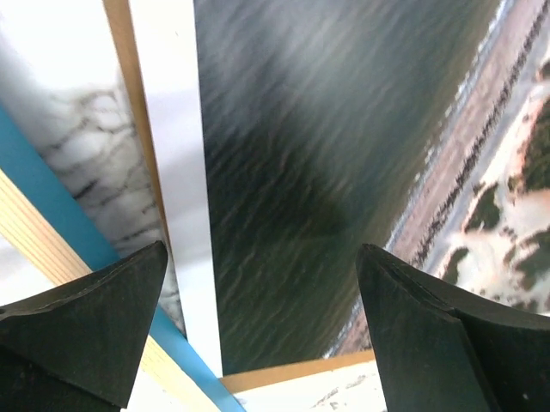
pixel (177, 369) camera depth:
16.4 centimeters
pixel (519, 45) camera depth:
13.2 centimeters
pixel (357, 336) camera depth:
22.0 centimeters
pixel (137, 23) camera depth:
10.1 centimeters
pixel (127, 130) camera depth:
11.8 centimeters
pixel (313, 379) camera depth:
24.8 centimeters
